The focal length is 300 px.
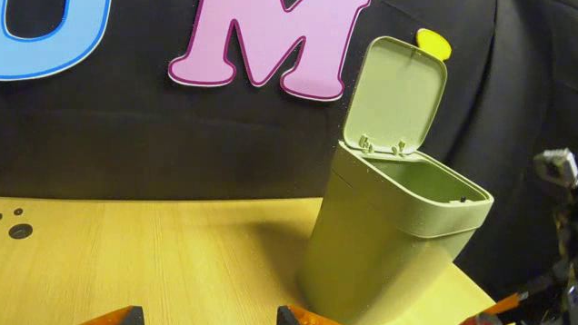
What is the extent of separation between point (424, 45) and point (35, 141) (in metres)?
0.846

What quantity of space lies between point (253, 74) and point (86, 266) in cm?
46.5

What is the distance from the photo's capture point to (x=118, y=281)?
0.355m

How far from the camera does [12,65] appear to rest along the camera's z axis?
0.252 metres

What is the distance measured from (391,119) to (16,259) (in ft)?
2.193

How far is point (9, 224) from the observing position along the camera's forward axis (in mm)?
353

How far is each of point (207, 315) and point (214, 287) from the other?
6.3cm

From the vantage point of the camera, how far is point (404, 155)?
0.470 meters

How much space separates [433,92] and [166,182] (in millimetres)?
537

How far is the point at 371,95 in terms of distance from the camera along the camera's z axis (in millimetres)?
404

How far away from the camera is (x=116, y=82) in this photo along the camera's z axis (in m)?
0.377

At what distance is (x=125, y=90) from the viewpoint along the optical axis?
393mm

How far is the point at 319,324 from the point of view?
12.1 centimetres

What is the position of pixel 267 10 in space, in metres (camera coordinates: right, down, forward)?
(-0.017, -0.285, 0.423)

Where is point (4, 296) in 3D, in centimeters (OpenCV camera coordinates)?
(-39.2, 22.3, 22.3)

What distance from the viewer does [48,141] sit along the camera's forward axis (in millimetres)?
371

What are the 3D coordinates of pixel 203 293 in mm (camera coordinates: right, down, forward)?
(-122, 230, 391)

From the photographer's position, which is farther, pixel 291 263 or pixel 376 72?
pixel 291 263

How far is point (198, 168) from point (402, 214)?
407mm

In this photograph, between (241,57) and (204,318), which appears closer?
(204,318)

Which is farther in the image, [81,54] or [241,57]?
[241,57]
